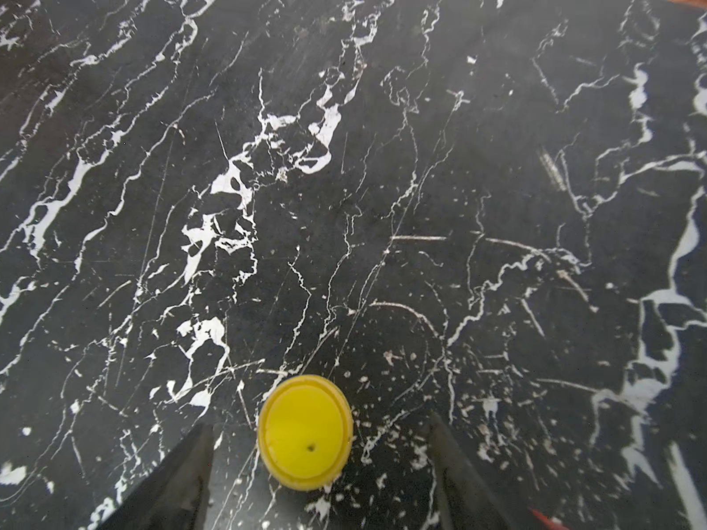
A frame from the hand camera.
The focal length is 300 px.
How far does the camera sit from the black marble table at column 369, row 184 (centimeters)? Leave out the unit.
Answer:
16.9
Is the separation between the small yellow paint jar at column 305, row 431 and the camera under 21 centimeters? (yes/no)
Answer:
yes
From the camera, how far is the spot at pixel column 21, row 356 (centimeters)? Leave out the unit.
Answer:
13.2
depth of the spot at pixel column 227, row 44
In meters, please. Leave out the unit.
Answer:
0.203
